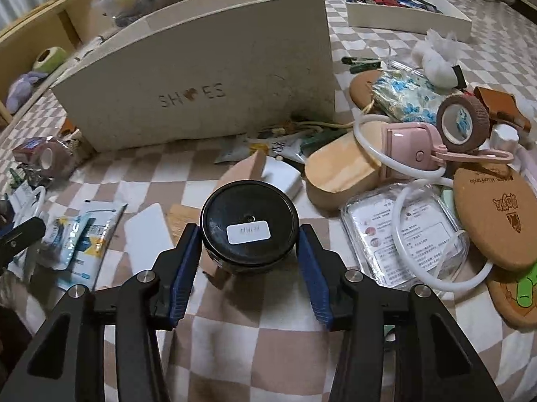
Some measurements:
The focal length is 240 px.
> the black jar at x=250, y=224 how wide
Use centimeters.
4.7 centimeters
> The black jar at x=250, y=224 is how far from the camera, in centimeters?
11.3 centimeters
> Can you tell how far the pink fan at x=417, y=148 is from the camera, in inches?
5.3 inches
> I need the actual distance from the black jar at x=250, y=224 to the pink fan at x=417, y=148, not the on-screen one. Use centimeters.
12.1 centimeters
